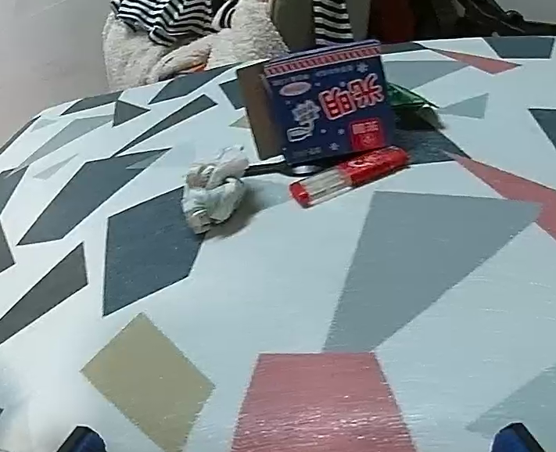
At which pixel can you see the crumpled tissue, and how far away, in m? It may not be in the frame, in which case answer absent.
(215, 191), 0.311 meters
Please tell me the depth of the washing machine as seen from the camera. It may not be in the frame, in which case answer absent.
absent
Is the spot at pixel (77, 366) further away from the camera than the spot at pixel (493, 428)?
yes
